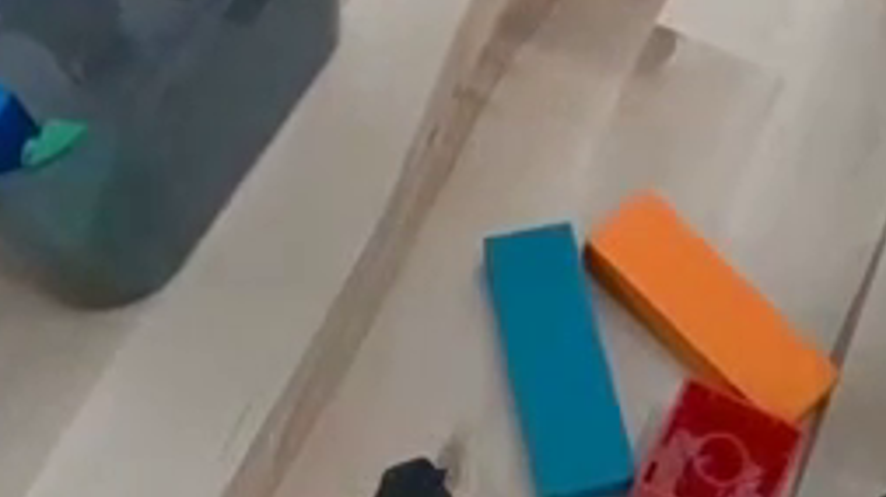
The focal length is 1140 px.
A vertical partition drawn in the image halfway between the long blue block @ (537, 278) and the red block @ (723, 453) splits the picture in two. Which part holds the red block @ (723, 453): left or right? Right
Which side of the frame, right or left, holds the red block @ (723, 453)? Right
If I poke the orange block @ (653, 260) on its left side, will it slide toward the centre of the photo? No
